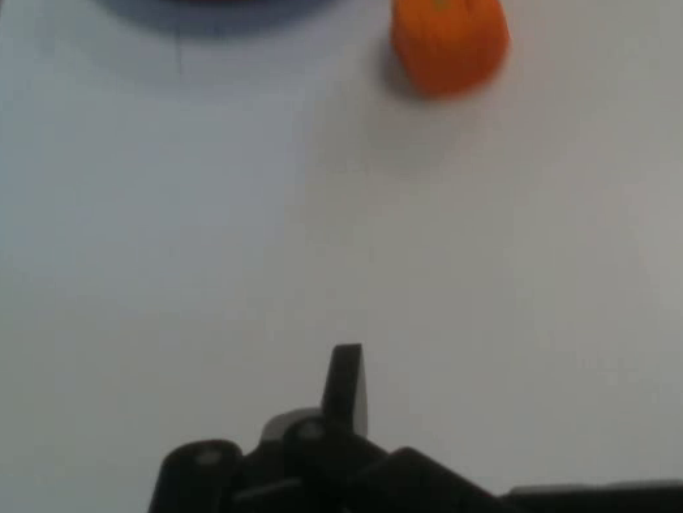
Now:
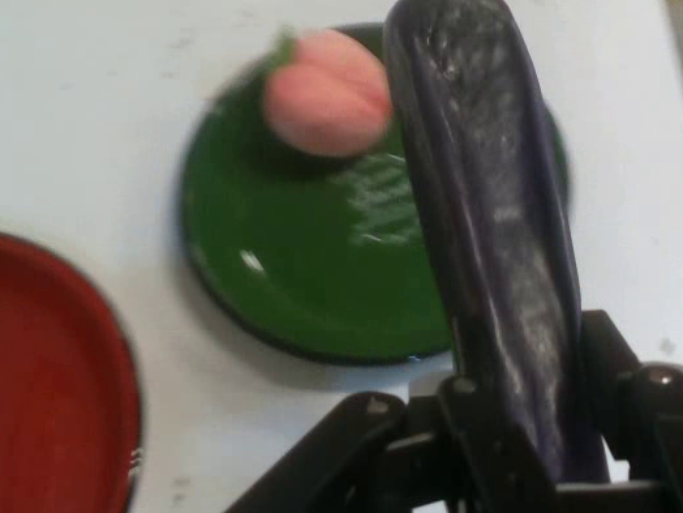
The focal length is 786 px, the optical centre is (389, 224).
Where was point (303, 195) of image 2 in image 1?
out of view
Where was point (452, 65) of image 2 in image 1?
out of view
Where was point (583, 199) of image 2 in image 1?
out of view
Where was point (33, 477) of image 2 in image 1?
out of view
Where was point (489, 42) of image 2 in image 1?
out of view
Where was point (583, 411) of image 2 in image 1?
out of view
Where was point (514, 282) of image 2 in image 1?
out of view
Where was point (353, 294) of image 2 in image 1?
out of view
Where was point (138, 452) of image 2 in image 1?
out of view
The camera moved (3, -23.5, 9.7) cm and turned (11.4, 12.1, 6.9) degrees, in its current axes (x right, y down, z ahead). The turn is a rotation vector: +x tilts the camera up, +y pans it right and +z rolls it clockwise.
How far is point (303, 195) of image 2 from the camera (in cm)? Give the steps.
Match in image 1: out of view, so can't triangulate
Depth by eye ≈ 46.9 cm
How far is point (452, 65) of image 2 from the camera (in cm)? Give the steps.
Match in image 1: out of view, so can't triangulate
Depth by eye ≈ 20.0 cm
